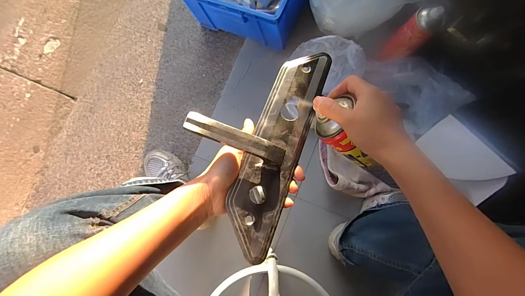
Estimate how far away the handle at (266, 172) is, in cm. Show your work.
Edge pixels: (322, 53), (251, 264)
Physical size: about 26.8 cm
Size in pixels = sqrt((322 - 251)^2 + (264 - 53)^2) = 223 px
Focal length: about 250 px
Distance from the camera = focal length * physical size / size in pixels = 250 * 26.8 / 223 = 30.0 cm
